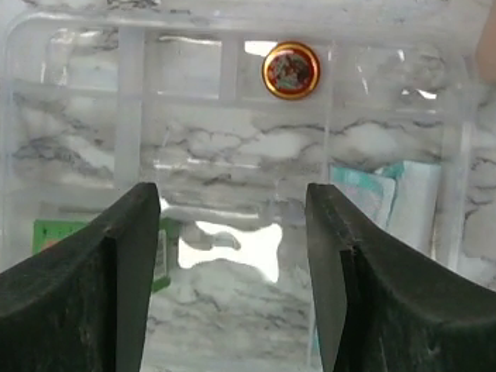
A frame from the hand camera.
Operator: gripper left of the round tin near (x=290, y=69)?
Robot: Yes
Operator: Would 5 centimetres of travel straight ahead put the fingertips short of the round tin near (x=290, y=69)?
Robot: Yes
